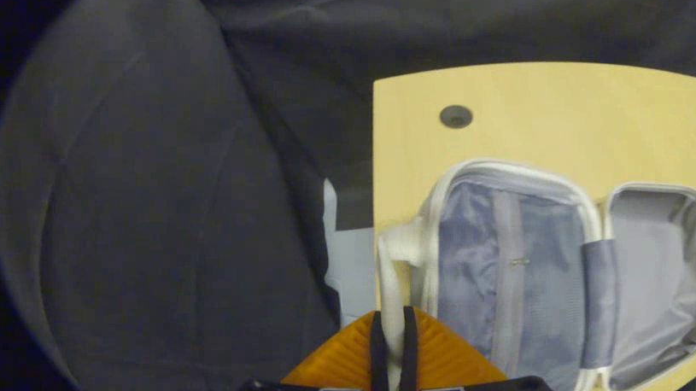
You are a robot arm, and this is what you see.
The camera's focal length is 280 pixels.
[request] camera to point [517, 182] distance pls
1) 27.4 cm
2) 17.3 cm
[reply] 2)
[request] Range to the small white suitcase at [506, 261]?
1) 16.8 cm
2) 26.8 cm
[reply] 1)
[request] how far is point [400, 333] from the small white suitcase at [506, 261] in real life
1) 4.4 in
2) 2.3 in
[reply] 1)
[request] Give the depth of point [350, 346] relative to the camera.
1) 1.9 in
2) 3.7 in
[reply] 2)
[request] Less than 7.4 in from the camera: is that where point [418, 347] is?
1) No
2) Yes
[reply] 2)
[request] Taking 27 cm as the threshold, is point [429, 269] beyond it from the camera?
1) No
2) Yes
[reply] 1)
